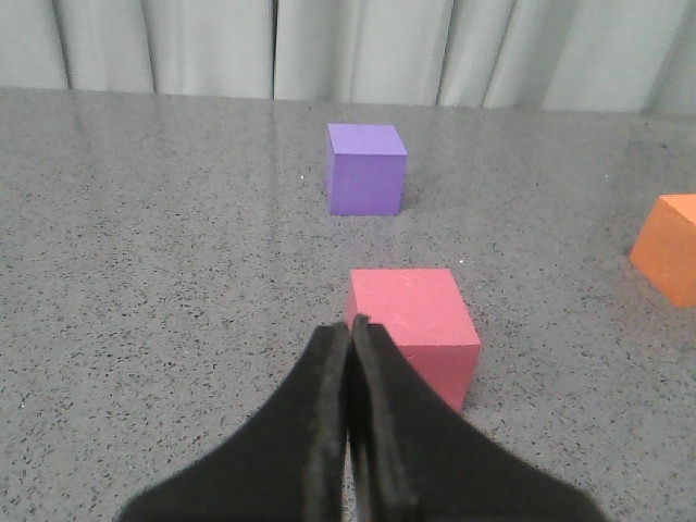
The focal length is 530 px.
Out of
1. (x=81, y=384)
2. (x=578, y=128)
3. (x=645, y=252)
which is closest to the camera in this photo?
(x=81, y=384)

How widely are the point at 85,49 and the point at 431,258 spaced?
481 mm

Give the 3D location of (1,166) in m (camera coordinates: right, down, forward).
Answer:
(-0.311, -0.063, 0.481)

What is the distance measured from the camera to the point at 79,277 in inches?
14.54

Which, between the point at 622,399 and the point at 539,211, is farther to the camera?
the point at 539,211

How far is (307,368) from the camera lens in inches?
3.80

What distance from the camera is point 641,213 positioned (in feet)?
1.636

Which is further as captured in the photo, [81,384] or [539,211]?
[539,211]

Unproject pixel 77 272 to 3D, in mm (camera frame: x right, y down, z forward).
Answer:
(-188, 25, 373)

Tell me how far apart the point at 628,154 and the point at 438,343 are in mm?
460

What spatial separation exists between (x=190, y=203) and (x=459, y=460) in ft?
1.375

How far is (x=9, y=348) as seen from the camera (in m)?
0.315

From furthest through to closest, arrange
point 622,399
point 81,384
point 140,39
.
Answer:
point 140,39
point 622,399
point 81,384

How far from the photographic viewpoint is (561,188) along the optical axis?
0.528 metres

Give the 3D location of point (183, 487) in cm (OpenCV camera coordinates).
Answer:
(-1.9, 2.8, 6.0)

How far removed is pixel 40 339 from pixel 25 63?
43.1 cm

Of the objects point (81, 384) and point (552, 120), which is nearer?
point (81, 384)

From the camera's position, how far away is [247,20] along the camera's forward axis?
0.612 meters

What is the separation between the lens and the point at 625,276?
41.6cm

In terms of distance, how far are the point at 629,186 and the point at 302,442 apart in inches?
21.98

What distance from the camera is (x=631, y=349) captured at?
35.3 centimetres

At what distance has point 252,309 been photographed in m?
0.356

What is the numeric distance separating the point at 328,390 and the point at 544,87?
2.389ft
